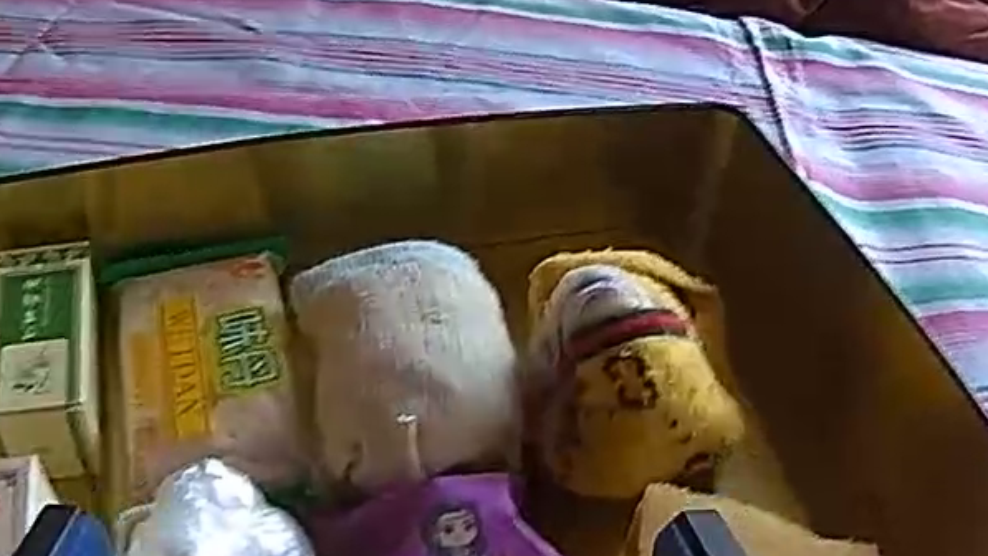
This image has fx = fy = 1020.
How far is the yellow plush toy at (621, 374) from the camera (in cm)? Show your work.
Real size ≈ 5.0 cm
Endpoints: (523, 379), (715, 371)
Size in pixels = √((715 − 523)² + (379 − 371)²) = 192 px
Depth = focal length × real size / size in pixels = 1020 × 5.0 / 192 = 26.6 cm
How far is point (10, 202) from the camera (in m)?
0.301
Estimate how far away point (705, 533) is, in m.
0.101
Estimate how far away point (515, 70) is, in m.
0.444
